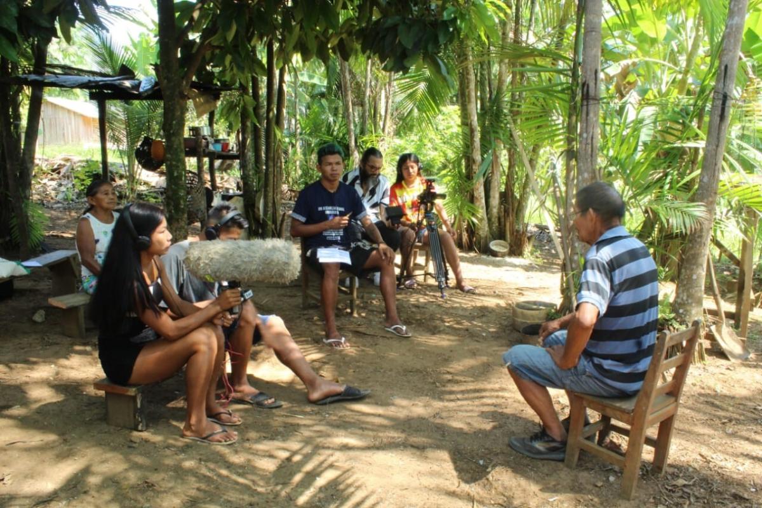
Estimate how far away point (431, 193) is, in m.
6.234
